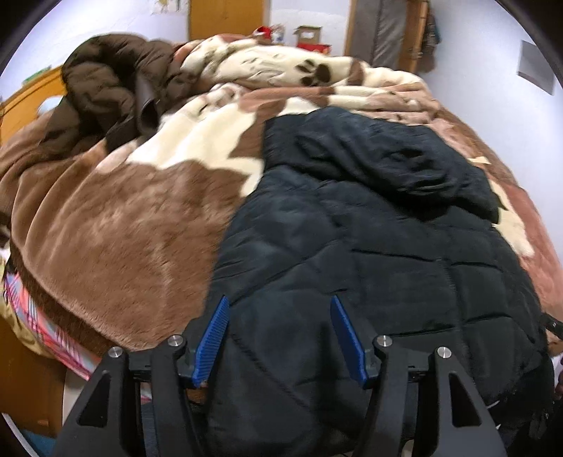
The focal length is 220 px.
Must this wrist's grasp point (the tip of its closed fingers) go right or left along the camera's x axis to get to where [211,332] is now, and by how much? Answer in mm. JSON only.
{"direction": "left", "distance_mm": 28}

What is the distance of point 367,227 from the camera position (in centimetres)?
22.7

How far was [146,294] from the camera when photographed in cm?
17.8

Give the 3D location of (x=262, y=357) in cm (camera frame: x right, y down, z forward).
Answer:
(-0.9, 6.9, 11.5)

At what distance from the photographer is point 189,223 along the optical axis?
0.251m

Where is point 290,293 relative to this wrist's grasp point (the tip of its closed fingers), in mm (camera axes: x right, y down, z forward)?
(9, 2, 20)

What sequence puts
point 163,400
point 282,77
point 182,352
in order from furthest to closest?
1. point 282,77
2. point 182,352
3. point 163,400

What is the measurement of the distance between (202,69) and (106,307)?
743 millimetres

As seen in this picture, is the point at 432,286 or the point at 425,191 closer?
the point at 432,286

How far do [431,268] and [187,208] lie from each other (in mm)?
323

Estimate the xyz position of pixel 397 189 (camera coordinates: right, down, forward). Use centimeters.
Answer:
(15.8, -6.9, 25.1)

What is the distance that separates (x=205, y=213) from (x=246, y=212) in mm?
94

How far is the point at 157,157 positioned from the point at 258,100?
361 millimetres

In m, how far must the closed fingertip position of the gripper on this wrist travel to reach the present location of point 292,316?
0.019

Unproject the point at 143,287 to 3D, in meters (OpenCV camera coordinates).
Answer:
(-0.135, 0.046, 0.182)

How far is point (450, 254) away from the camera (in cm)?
21.6

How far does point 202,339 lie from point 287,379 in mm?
64

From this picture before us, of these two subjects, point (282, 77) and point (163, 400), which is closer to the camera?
point (163, 400)

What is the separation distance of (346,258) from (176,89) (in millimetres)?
621

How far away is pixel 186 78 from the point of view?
0.471 meters

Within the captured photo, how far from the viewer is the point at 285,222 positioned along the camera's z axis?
203 millimetres

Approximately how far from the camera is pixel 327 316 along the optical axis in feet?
0.481

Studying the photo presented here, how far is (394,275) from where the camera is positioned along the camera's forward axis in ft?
0.637

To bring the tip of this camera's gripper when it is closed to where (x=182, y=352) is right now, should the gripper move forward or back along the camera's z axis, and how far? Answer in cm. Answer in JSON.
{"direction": "back", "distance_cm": 6.4}

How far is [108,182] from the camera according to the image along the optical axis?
1.016 ft

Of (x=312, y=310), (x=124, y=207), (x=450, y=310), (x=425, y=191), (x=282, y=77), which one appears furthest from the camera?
(x=282, y=77)
